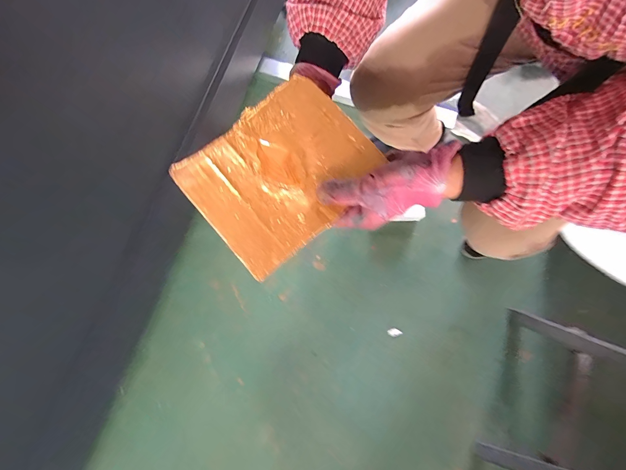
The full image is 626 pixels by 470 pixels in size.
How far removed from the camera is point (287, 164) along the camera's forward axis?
30.0 centimetres

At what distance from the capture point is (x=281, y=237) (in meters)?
0.28

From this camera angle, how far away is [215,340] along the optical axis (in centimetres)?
69.3

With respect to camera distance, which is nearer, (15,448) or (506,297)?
(15,448)

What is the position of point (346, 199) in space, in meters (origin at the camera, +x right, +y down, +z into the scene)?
(0.032, -0.033, 0.275)

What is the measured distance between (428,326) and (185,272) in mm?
594

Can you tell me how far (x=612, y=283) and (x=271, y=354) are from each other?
2.671 ft

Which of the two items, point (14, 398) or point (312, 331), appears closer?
point (14, 398)

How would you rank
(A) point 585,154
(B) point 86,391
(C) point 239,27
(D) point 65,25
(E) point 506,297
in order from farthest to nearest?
(C) point 239,27
(E) point 506,297
(B) point 86,391
(D) point 65,25
(A) point 585,154

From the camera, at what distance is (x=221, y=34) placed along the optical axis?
78.6 centimetres

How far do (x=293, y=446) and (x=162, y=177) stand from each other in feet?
2.11

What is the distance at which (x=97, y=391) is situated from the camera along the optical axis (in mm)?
604

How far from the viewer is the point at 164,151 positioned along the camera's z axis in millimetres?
623

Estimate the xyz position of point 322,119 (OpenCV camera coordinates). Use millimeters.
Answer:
(10, -119, 304)

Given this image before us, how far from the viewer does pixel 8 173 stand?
0.41 metres

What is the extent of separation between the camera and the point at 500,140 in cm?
25.4

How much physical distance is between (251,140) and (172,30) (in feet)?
1.89

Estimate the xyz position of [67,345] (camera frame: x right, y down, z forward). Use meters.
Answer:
(-0.442, 0.198, 0.540)

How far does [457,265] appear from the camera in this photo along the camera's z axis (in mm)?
722

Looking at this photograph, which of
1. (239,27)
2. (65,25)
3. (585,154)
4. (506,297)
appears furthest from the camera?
(239,27)

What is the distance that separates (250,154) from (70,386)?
59.4 cm

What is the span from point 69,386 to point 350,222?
0.63m

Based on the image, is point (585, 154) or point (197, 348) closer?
point (585, 154)
